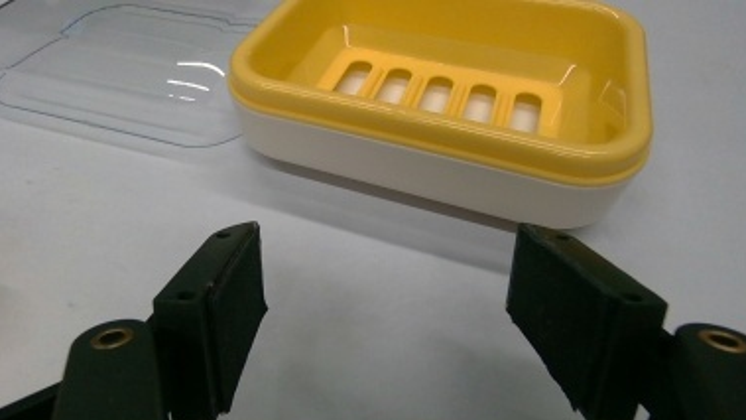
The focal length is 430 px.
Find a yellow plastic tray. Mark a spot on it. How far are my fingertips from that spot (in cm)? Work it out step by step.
Where the fingertips would meet: at (383, 269), depth ≈ 11.2 cm
Yellow plastic tray: at (498, 83), depth ≈ 17.0 cm
Forward = object depth - fingertip depth = 17.0 - 11.2 = 5.8 cm
Right of the fingertips ≈ 5.1 cm
Down from the fingertips ≈ -7.0 cm
Total distance = √(forward² + right² + down²) = √(5.8² + 5.1² + (-7.0)²) = 10.4 cm
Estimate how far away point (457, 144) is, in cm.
11.7
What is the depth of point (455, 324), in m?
0.120
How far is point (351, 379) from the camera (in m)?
0.112
